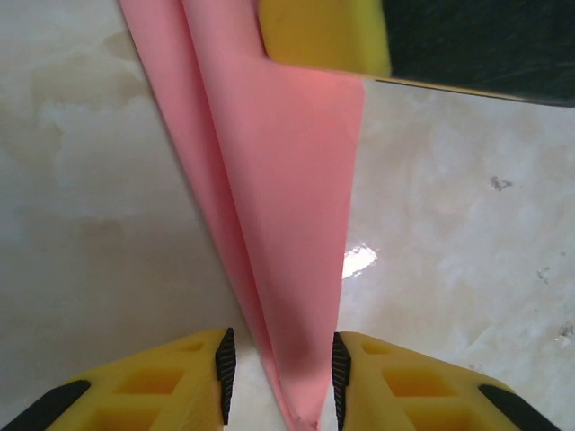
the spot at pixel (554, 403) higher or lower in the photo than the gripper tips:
lower
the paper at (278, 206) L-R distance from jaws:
0.2 centimeters to the left
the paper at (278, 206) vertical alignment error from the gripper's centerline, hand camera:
2.8 centimeters up
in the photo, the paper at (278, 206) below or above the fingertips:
above
